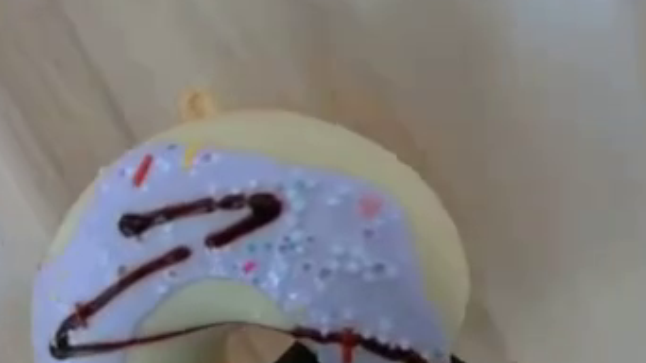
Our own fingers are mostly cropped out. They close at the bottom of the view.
left shift needed to align gripper with the doughnut at (250, 286)? Return JSON.
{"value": true}
From the camera, how far is the doughnut at (250, 286)? Answer in centimetres. Roughly is fine. Return JSON.
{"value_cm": 9}
